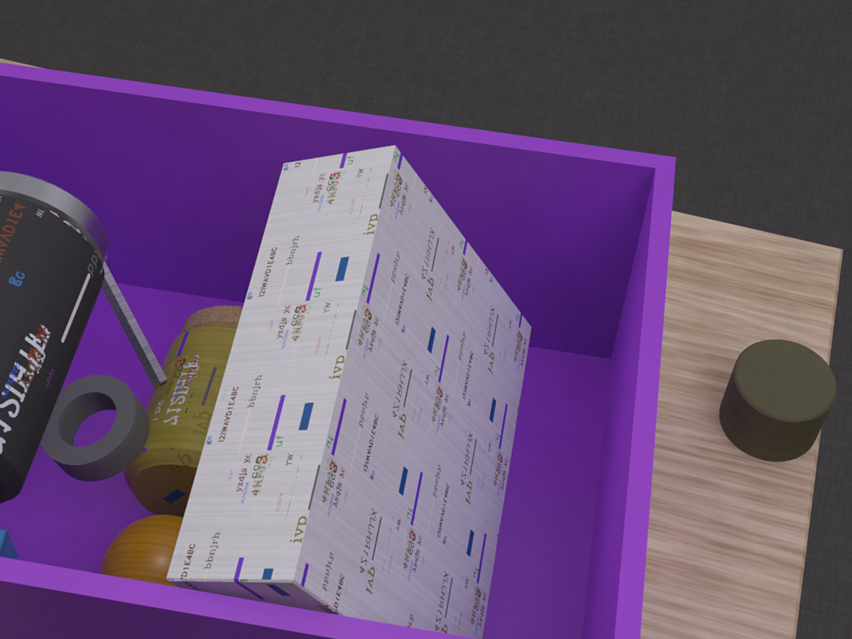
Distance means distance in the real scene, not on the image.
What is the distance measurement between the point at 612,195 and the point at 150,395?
0.301m

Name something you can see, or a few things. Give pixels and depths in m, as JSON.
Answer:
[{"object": "box", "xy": [361, 410], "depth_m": 0.562}]

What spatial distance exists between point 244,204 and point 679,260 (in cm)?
29.8

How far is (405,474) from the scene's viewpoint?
59.2cm

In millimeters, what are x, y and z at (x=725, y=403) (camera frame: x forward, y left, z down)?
(788, -179, 50)

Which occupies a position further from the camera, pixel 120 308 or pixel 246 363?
pixel 120 308

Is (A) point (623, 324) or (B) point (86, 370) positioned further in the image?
(B) point (86, 370)

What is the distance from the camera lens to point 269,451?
546 mm

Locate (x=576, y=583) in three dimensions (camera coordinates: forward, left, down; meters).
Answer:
(0.727, -0.083, 0.145)

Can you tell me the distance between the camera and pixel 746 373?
771 mm

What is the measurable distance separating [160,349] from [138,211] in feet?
0.287

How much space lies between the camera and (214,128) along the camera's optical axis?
72.7cm

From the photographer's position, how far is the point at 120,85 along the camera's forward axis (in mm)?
721

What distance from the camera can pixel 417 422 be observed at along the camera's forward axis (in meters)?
0.606

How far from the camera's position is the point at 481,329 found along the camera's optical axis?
0.674 metres

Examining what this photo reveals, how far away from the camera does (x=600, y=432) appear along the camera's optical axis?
2.592 ft

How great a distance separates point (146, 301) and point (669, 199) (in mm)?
347

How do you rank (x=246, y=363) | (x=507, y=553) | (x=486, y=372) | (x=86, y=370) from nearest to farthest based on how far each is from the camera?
(x=246, y=363) < (x=486, y=372) < (x=507, y=553) < (x=86, y=370)
